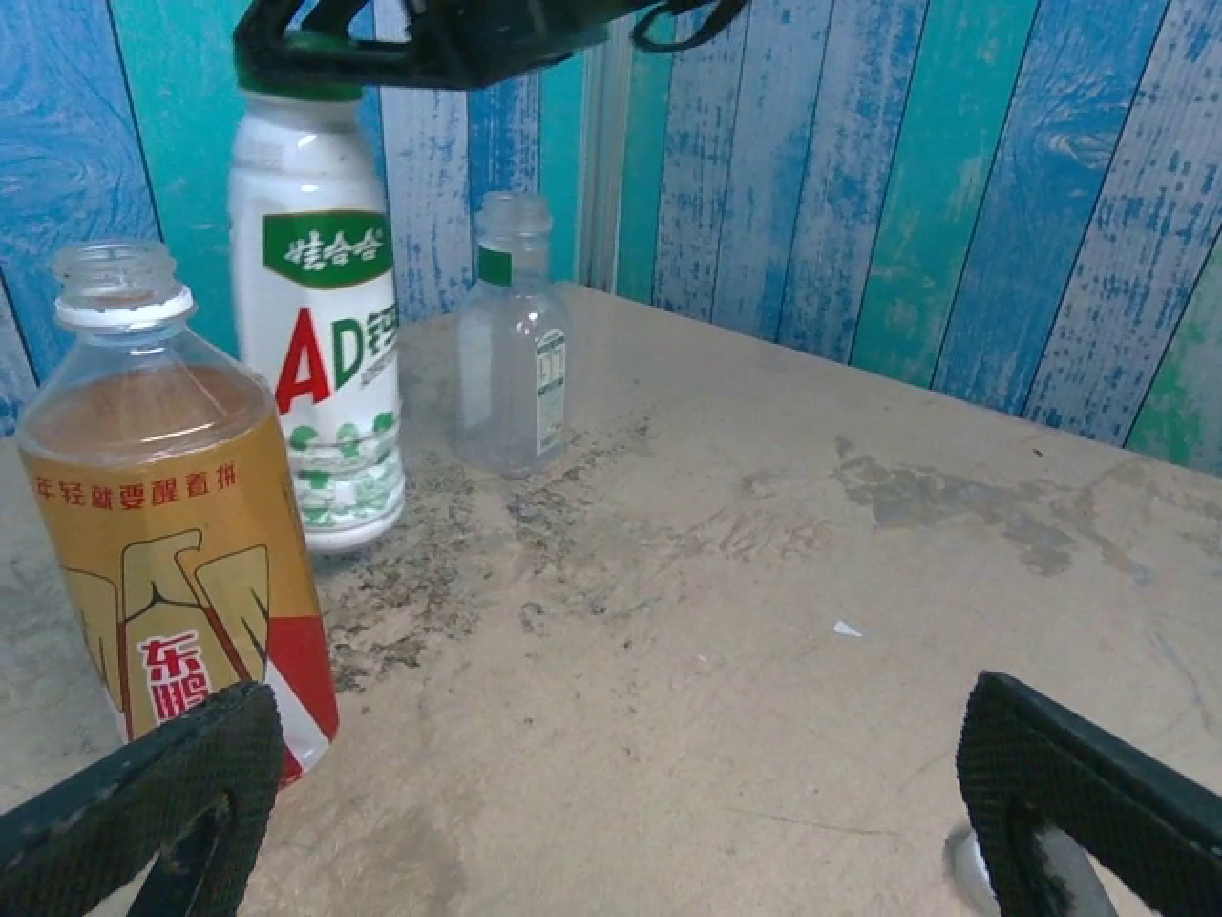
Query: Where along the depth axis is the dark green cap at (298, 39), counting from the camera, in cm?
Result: From the viewpoint of this photo, the dark green cap at (298, 39) is 23.3 centimetres away.
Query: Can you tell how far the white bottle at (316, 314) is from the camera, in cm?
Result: In camera coordinates, the white bottle at (316, 314) has a depth of 27.1 centimetres.
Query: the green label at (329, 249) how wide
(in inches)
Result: In reality, the green label at (329, 249) is 1.0 inches wide.
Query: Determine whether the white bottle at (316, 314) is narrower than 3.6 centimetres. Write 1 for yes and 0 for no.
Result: 0
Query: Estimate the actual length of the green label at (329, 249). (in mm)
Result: Taking its longest dimension, the green label at (329, 249) measures about 44 millimetres.
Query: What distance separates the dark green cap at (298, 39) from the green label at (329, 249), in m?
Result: Going straight from the dark green cap at (298, 39) to the green label at (329, 249) covers 0.065 metres.
